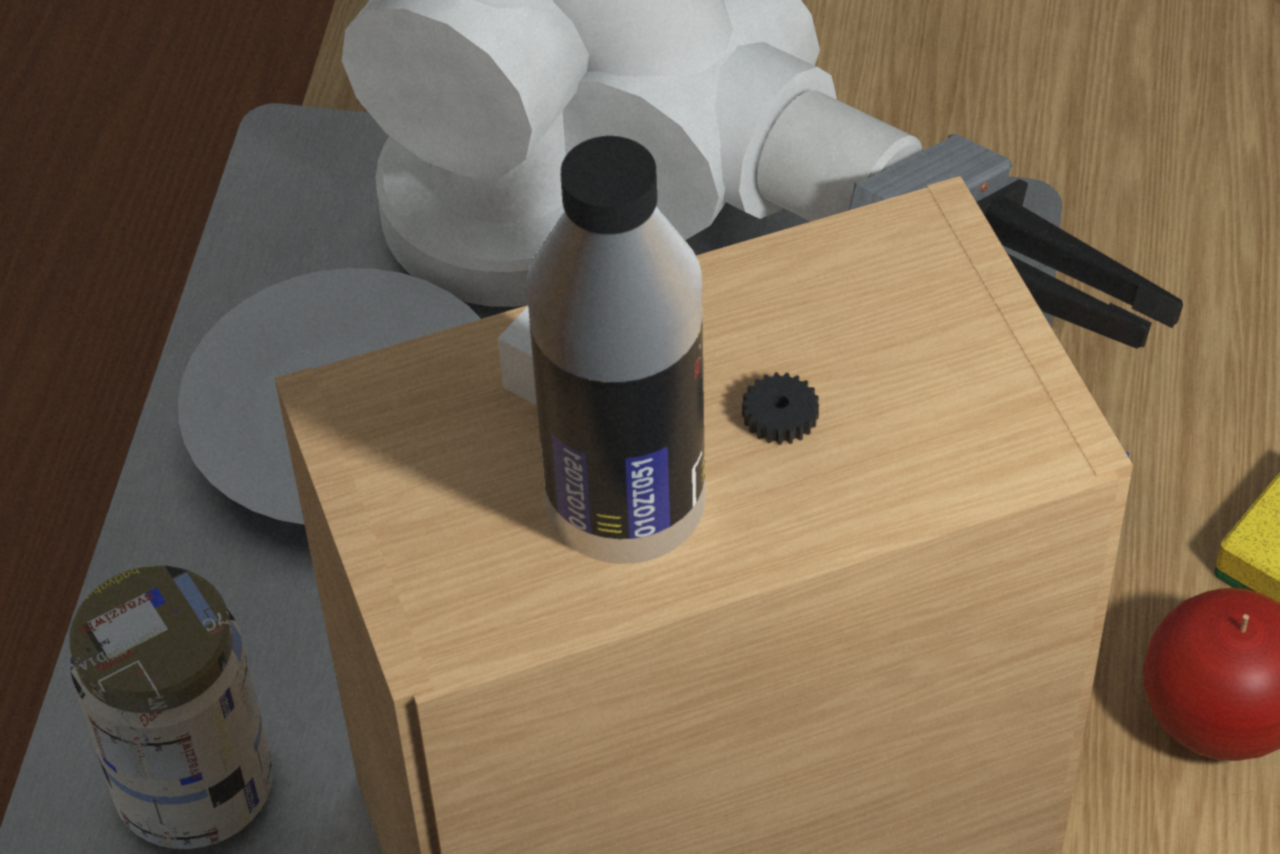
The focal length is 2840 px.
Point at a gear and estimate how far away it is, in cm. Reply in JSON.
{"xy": [780, 408], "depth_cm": 103.1}
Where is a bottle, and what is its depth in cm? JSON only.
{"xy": [618, 361], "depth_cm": 91.1}
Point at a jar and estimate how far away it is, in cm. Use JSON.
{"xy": [170, 706], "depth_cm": 117.4}
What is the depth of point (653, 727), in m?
1.034
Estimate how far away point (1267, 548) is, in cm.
131.8
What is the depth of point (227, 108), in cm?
274.7
